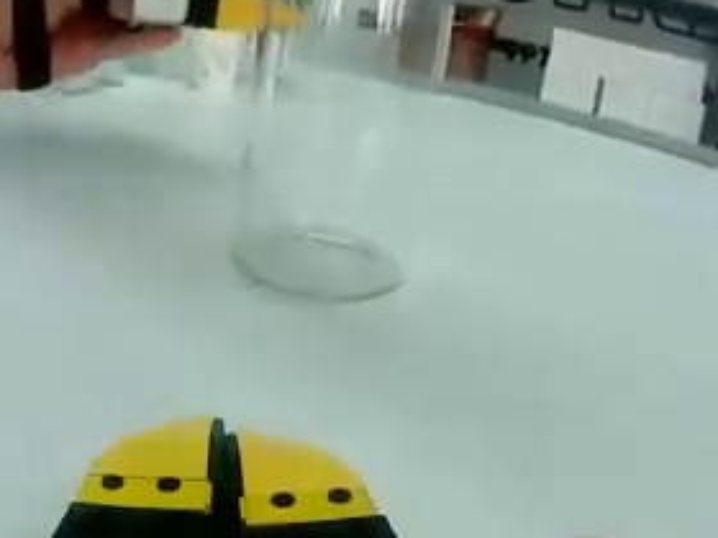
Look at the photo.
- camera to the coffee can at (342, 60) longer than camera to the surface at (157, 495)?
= Yep.
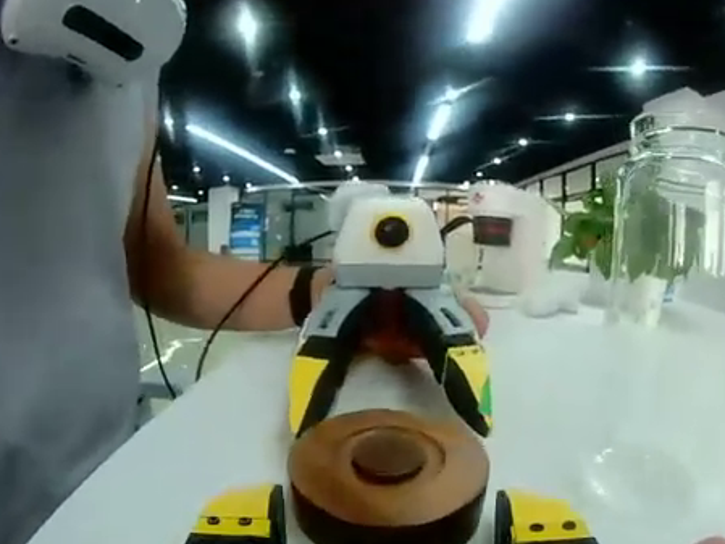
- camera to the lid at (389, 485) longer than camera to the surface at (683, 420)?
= Nope.
